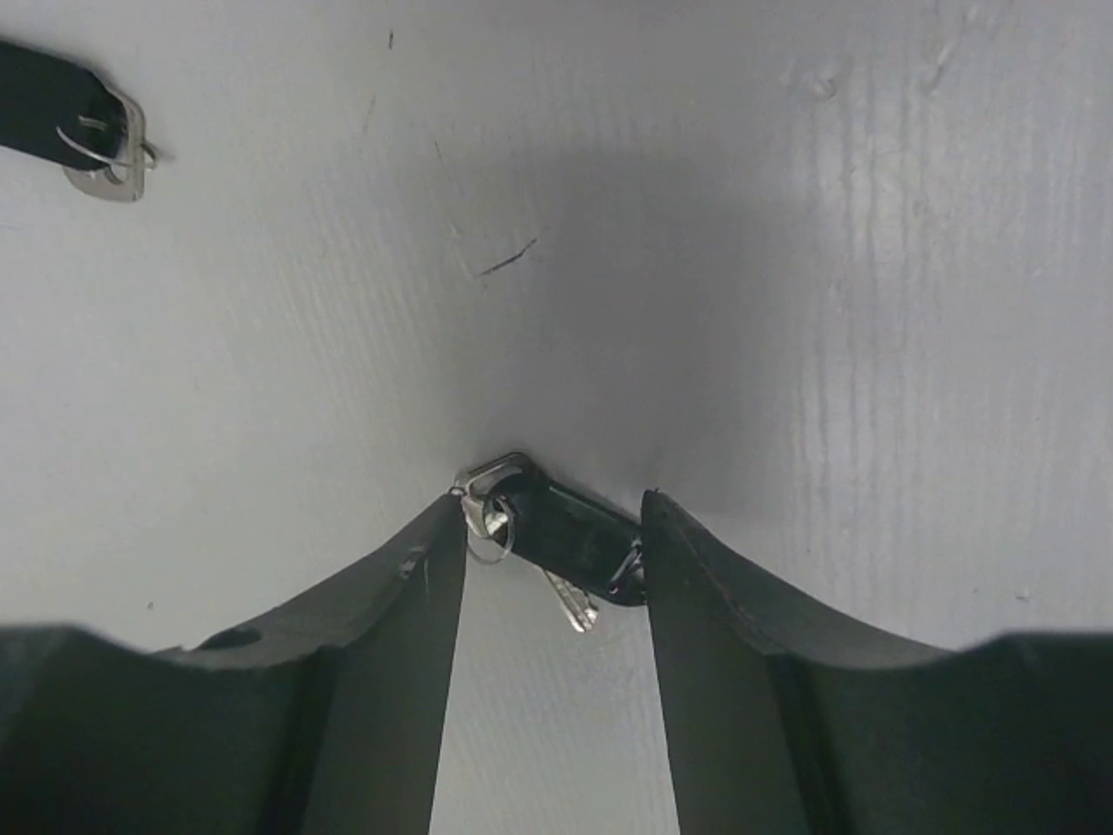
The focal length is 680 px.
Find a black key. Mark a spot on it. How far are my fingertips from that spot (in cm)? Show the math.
Where the fingertips would meet: pixel (552, 507), depth ≈ 14.9 cm
Black key: pixel (583, 543), depth ≈ 16.1 cm
Ahead = object depth − fingertip depth = 16.1 − 14.9 = 1.2 cm
Right of the fingertips ≈ 0.7 cm
Down from the fingertips ≈ 1.0 cm
Distance = √(ahead² + right² + down²) = √(1.2² + 0.7² + 1.0²) = 1.7 cm
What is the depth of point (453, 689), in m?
0.197
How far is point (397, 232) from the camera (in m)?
0.145
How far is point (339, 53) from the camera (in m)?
0.133
